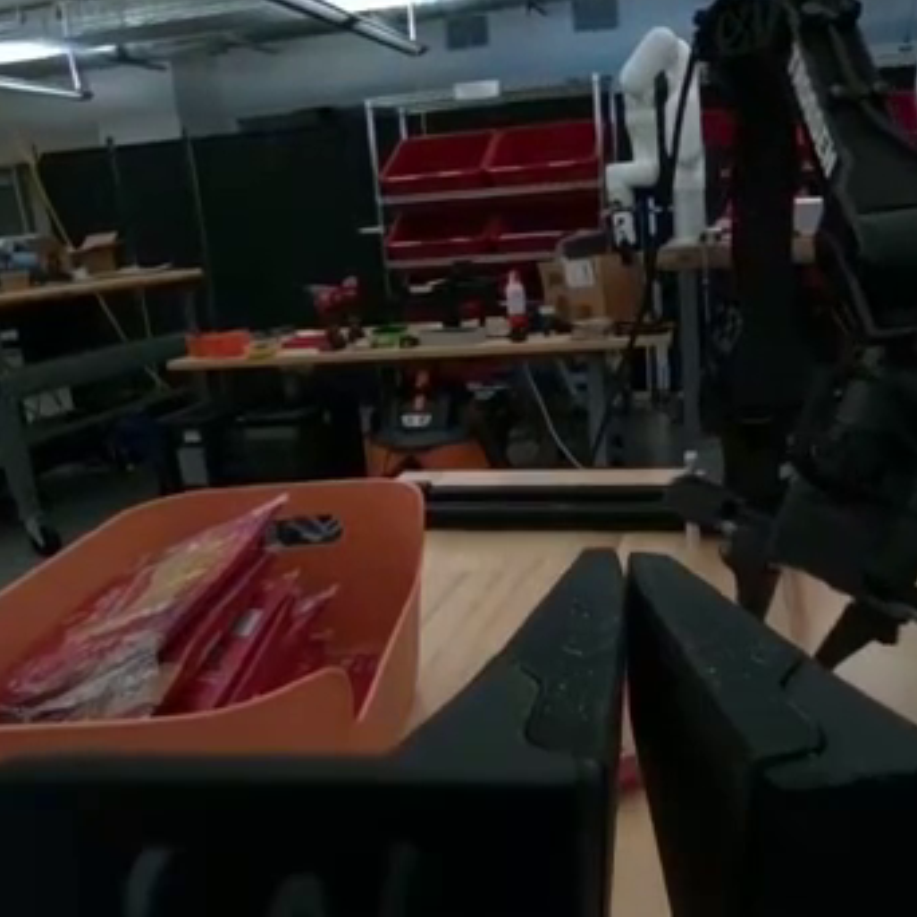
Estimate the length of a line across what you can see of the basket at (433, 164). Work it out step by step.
Real span ≈ 41.3 cm
Edge pixels: (383, 167), (482, 160)
Span in the image = √((482 − 383)² + (167 − 160)²) = 99 px
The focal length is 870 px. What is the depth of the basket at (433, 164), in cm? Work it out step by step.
Depth = focal length × real span / span in the image = 870 × 41.3 / 99 = 362.9 cm
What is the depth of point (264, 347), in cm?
300.9
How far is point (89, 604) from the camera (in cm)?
44.5
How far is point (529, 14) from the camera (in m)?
4.637
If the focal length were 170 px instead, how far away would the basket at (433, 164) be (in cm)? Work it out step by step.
Depth = focal length × real span / span in the image = 170 × 41.3 / 99 = 70.9 cm
